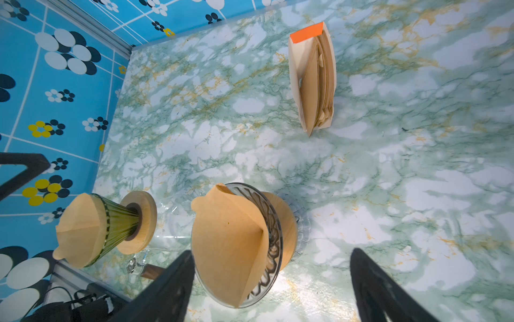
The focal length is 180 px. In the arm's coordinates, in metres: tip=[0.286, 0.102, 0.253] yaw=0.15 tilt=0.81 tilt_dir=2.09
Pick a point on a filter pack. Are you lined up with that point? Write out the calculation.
Filter pack: pixel (314, 80)
Spot straight below the gripper: (319, 225)
Gap right in the picture ≈ 0.015 m (measured parallel to the ground, though from here the point appears left of the landing spot)
Gap up in the picture ≈ 0.213 m
Picture right, in the arm's axes = (cos(yaw), sin(yaw)) = (cos(0.15), sin(0.15)) = (0.989, 0.149)
Picture up, in the arm's axes = (-sin(yaw), cos(yaw)) = (-0.149, 0.989)
Move = gap right * picture right + gap up * picture up = 0.015 * (0.989, 0.149) + 0.213 * (-0.149, 0.989) = (-0.017, 0.213) m
Goal = tip + move = (0.286, 0.102) + (-0.017, 0.213) = (0.269, 0.315) m
Distance to move = sqrt((-0.017)^2 + 0.213^2) = 0.214 m
Lined up (within 0.02 m)? 0.214 >= 0.02, so no
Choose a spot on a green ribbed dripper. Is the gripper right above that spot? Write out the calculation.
Green ribbed dripper: pixel (116, 220)
Spot straight below the gripper: (319, 225)
Gap right in the picture ≈ -0.275 m
Gap up in the picture ≈ 0.011 m
Picture right, in the arm's axes = (cos(yaw), sin(yaw)) = (cos(0.15), sin(0.15)) = (0.989, 0.149)
Picture up, in the arm's axes = (-sin(yaw), cos(yaw)) = (-0.149, 0.989)
Move = gap right * picture right + gap up * picture up = -0.275 * (0.989, 0.149) + 0.011 * (-0.149, 0.989) = (-0.274, -0.030) m
Goal = tip + move = (0.286, 0.102) + (-0.274, -0.030) = (0.012, 0.072) m
Distance to move = sqrt((-0.274)^2 + (-0.030)^2) = 0.276 m
Lined up (within 0.02 m)? 0.276 >= 0.02, so no
